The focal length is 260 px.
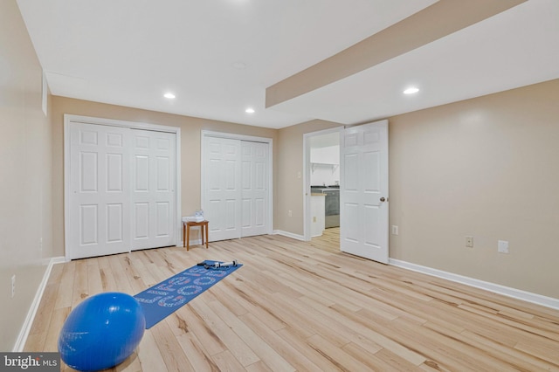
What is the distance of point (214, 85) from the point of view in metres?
3.29

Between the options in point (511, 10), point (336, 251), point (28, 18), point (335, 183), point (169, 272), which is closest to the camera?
point (511, 10)

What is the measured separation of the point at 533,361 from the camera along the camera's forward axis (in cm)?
173

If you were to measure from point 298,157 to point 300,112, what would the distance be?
1811mm

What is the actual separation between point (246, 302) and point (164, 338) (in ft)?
2.66

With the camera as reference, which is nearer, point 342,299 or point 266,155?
point 342,299

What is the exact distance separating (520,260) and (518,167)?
965mm

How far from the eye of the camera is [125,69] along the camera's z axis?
286 cm

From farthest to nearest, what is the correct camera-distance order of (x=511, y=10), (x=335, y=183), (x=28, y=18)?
(x=335, y=183), (x=28, y=18), (x=511, y=10)

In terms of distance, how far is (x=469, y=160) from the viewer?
121 inches

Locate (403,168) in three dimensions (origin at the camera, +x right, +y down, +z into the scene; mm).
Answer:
(1759, -255, 3746)

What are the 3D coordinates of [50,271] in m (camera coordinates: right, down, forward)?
(-2.96, 1.10, 3.39)

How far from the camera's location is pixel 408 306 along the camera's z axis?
2500 mm

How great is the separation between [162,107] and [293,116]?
7.28 ft

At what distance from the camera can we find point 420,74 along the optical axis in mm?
2375

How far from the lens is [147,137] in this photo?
4.51m

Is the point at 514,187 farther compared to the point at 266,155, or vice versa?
the point at 266,155

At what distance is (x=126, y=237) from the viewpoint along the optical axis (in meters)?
4.30

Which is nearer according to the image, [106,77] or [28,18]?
[28,18]

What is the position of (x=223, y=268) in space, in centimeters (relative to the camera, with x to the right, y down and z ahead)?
(-75, 111, 353)

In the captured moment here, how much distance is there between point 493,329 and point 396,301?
740 mm

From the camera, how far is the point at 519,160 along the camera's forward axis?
2719 millimetres

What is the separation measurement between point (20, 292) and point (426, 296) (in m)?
3.52
